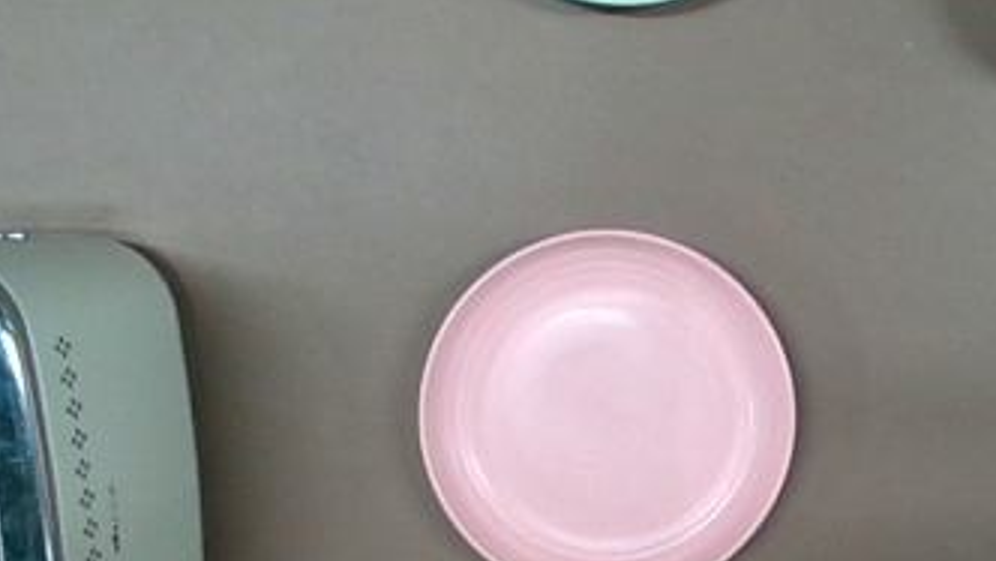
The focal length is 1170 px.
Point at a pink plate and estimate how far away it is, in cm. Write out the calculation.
Location: (607, 412)
Opposite edges: (421, 415), (793, 415)
Apparent span = 793 - 421 = 372 px
Real span ≈ 20.0 cm
Depth = focal length · real span / apparent span = 1170 · 20.0 / 372 = 62.9 cm
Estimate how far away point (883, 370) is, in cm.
63.1
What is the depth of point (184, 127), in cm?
61.5
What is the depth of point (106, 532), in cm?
51.6
